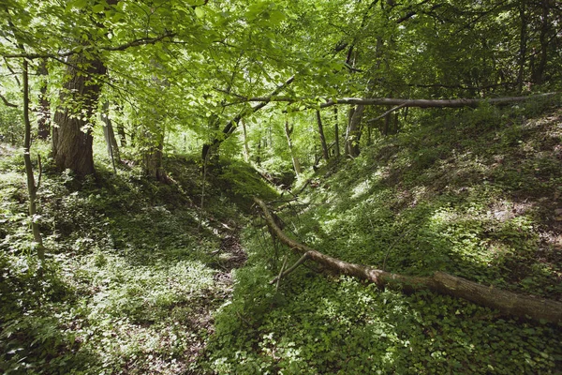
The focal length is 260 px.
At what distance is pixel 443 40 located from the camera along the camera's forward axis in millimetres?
9375

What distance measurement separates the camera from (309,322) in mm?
4320

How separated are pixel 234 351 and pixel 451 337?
3.10 metres

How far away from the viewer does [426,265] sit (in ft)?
15.3

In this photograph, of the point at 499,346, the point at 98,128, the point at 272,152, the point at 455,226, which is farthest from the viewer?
the point at 272,152

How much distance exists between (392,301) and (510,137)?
20.2ft

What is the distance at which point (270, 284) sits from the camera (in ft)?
18.3

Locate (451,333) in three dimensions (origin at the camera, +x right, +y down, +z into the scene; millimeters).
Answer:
(2283, 1956, 3510)

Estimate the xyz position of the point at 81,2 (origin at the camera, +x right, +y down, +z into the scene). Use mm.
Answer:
(-1869, -1729, 2443)

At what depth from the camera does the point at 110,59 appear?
477 cm

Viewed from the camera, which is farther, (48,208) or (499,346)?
(48,208)

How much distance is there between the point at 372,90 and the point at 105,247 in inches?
409

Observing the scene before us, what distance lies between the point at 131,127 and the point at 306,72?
9.60m

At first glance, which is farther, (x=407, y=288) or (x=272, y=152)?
(x=272, y=152)

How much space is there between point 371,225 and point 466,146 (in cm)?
411

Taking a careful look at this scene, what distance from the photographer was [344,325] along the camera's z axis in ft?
13.6

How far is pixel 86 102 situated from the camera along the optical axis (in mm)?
8617

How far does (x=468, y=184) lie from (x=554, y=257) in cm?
258

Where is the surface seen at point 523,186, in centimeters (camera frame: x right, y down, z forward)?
(514, -3, 555)

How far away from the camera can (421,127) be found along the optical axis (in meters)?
11.4

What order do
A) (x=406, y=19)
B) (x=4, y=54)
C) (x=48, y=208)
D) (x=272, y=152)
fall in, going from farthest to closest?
(x=272, y=152) → (x=406, y=19) → (x=48, y=208) → (x=4, y=54)

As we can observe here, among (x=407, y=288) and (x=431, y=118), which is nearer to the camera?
(x=407, y=288)

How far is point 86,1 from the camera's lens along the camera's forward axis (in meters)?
2.53
